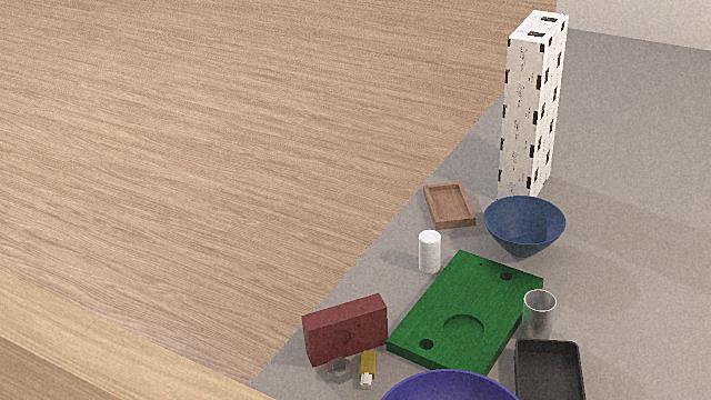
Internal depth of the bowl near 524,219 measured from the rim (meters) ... 0.05 m
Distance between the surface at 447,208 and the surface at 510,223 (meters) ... 0.10 m
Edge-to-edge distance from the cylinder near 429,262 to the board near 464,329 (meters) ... 0.01 m
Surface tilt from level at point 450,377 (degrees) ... 75 degrees
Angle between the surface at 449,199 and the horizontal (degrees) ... 0 degrees
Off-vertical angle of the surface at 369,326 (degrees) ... 0 degrees
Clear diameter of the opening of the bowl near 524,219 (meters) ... 0.10 m
